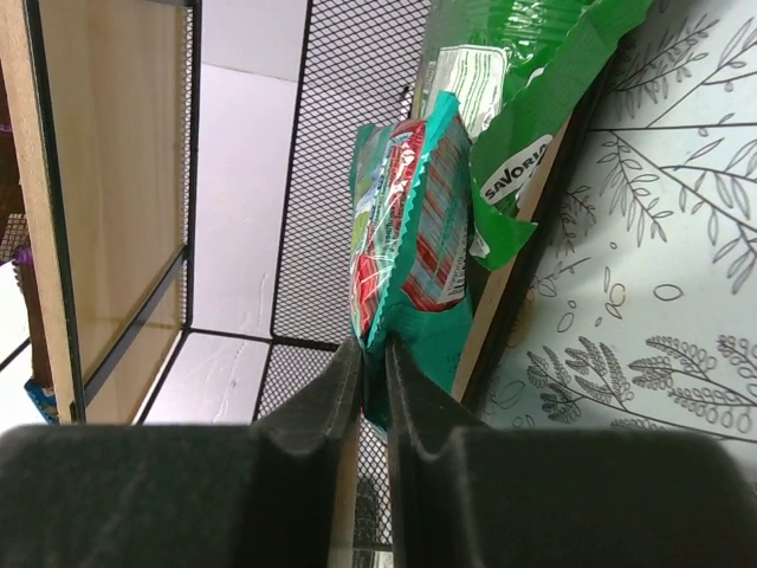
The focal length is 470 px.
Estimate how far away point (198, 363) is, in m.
0.46
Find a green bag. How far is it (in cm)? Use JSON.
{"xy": [518, 62], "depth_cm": 11.7}
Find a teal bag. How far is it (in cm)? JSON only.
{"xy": [408, 174], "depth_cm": 12.4}
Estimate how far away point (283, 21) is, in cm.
46.0
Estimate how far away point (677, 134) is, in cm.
10.8
